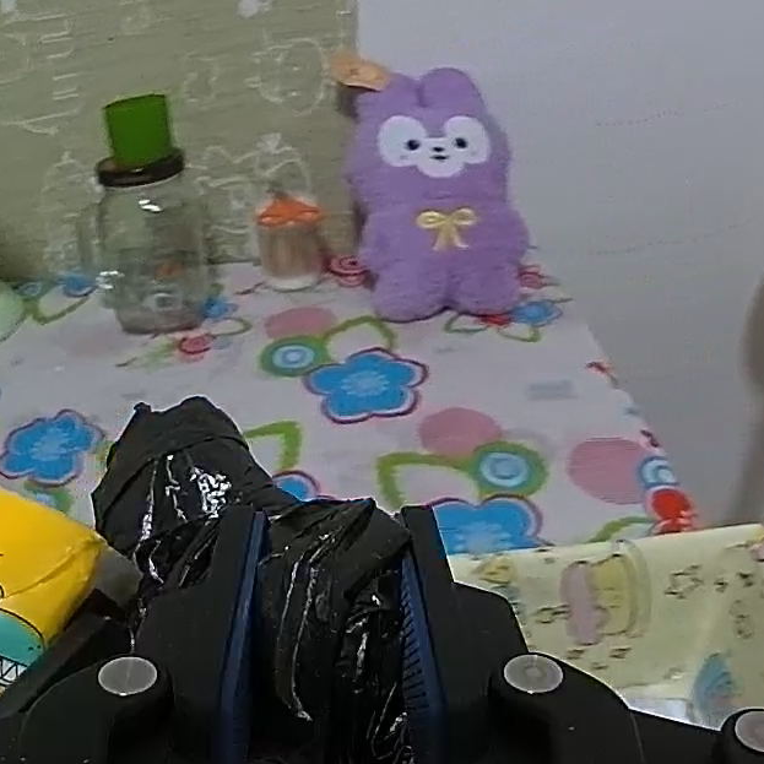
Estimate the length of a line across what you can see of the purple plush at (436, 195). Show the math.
Real size ~ 12.2 cm
Edges: (359, 206), (507, 185)
Size in pixels = sqrt((507 - 359)**2 + (206 - 185)**2) = 149 px
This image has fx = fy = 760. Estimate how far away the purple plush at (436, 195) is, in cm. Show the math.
Distance from the camera = focal length * real size / size in pixels = 760 * 12.2 / 149 = 62.2 cm
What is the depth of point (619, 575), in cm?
23.7
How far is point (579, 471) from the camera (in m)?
0.42
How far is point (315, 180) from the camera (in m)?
0.70
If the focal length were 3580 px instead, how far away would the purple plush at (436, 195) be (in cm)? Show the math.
Distance from the camera = focal length * real size / size in pixels = 3580 * 12.2 / 149 = 293.1 cm
